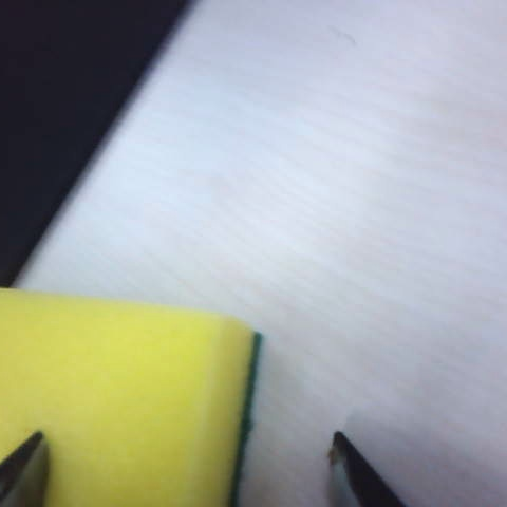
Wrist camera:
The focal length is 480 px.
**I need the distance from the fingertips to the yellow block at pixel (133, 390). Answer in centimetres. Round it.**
roughly 2 cm

